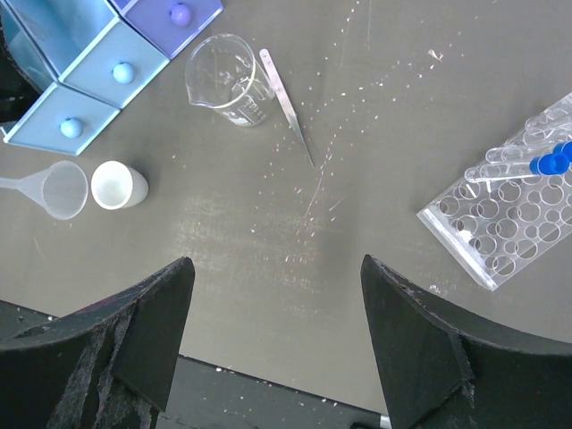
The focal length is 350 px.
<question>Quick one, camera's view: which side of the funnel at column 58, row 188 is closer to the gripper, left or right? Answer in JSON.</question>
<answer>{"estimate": "right"}</answer>
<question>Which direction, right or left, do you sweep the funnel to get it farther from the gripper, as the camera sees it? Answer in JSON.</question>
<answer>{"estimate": "left"}</answer>
